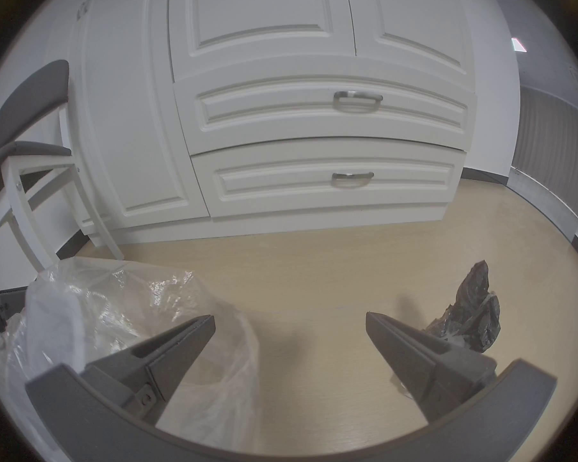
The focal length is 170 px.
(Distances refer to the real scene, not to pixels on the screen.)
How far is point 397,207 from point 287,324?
451mm

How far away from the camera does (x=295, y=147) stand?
0.354 m

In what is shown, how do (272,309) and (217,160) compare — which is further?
(217,160)

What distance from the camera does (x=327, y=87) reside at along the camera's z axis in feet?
0.899

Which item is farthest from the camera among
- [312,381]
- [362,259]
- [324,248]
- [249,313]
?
[324,248]

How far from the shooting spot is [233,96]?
281 millimetres

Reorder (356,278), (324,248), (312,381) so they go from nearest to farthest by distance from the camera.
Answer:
(312,381)
(356,278)
(324,248)

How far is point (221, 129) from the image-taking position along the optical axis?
321mm

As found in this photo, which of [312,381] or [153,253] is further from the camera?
[153,253]

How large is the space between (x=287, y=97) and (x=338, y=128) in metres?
0.129

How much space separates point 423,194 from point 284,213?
43.2cm

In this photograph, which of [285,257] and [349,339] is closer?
[349,339]

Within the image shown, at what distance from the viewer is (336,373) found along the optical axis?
199 mm

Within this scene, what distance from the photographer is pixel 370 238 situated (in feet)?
1.471

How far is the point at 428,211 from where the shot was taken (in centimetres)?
46.0

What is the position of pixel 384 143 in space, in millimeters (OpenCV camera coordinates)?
(230, -212, 341)

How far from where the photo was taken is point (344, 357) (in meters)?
0.218

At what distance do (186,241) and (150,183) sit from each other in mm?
221

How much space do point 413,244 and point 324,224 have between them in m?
0.273

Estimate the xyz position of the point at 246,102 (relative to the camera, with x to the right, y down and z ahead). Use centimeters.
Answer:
(-8.9, -27.1, 29.0)

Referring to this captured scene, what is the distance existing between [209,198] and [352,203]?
1.292 feet

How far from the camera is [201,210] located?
44.6 cm

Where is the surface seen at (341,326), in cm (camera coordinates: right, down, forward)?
(9.3, 17.0, 26.3)
